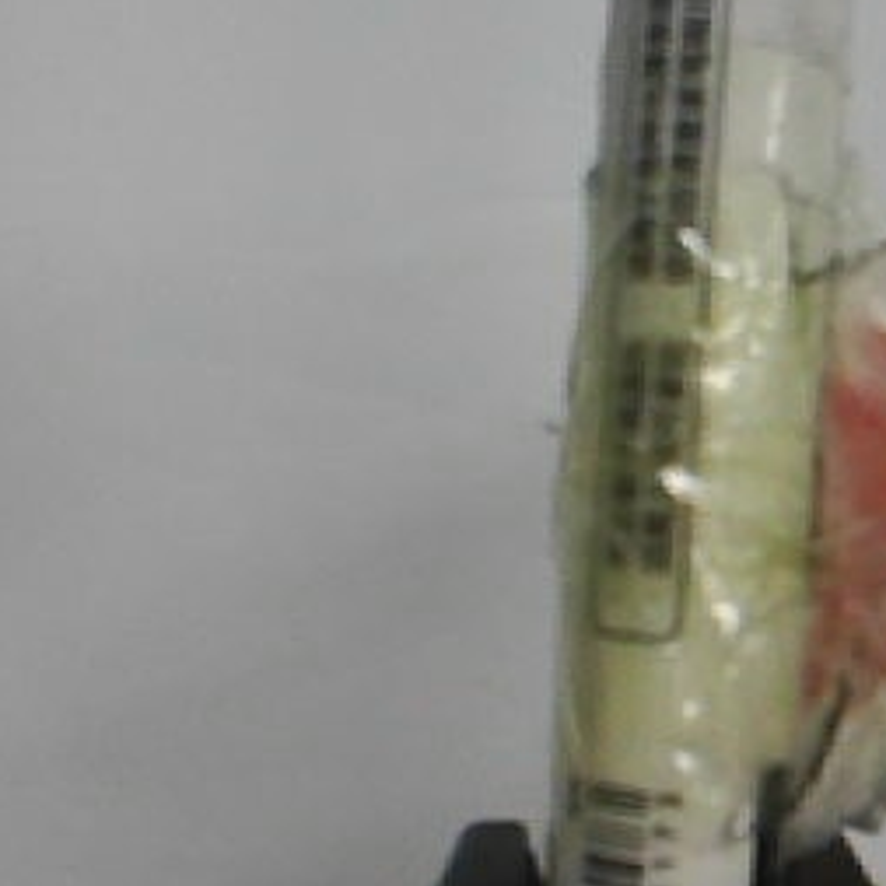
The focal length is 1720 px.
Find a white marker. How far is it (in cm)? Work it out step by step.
Location: (691, 467)
Edges: (564, 516), (809, 535)
Size in pixels = sqrt((809 - 564)^2 + (535 - 516)^2) = 246 px
Actual size ≈ 1.4 cm
Distance = focal length * actual size / size in pixels = 1720 * 1.4 / 246 = 9.8 cm
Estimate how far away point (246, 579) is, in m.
0.203
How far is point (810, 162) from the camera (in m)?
0.103
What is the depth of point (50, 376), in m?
0.200
